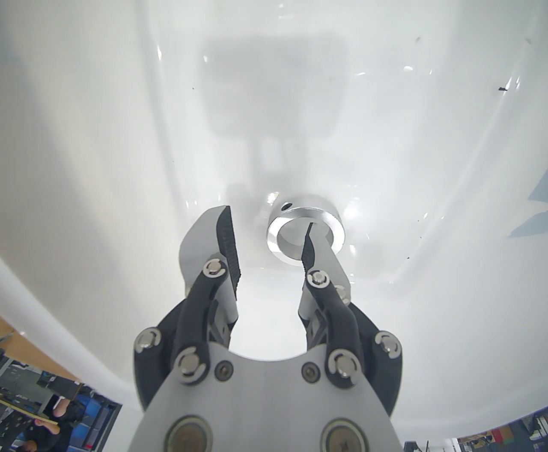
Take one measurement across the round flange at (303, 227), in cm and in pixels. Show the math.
Real size: about 4.7 cm
Edge pixels: (266, 240), (339, 216)
Size in pixels = sqrt((339 - 266)^2 + (240 - 216)^2) = 77 px
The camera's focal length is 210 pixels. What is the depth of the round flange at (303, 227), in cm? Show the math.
Depth = focal length * real size / size in pixels = 210 * 4.7 / 77 = 12.8 cm
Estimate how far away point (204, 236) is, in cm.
10.2
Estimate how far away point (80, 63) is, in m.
0.097
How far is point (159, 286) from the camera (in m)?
0.200
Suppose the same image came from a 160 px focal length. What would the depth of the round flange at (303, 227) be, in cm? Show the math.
Depth = focal length * real size / size in pixels = 160 * 4.7 / 77 = 9.8 cm
